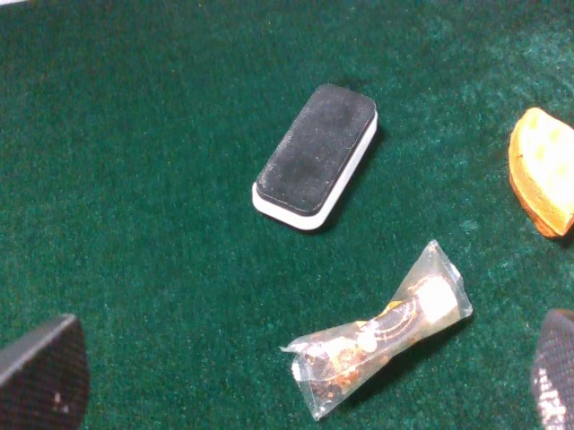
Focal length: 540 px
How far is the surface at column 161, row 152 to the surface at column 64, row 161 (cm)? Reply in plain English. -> In the real scene, the surface at column 161, row 152 and the surface at column 64, row 161 are separated by 8.1 cm, point to point.
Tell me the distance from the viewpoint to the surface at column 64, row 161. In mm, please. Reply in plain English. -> The surface at column 64, row 161 is at a depth of 459 mm.
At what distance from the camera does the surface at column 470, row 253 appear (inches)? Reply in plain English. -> In camera coordinates, the surface at column 470, row 253 has a depth of 16.0 in.
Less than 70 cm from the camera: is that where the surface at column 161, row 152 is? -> yes
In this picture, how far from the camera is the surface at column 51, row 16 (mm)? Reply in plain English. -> The camera sees the surface at column 51, row 16 at a depth of 558 mm.
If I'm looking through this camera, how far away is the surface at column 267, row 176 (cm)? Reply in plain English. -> The surface at column 267, row 176 appears at a camera distance of 41.8 cm.
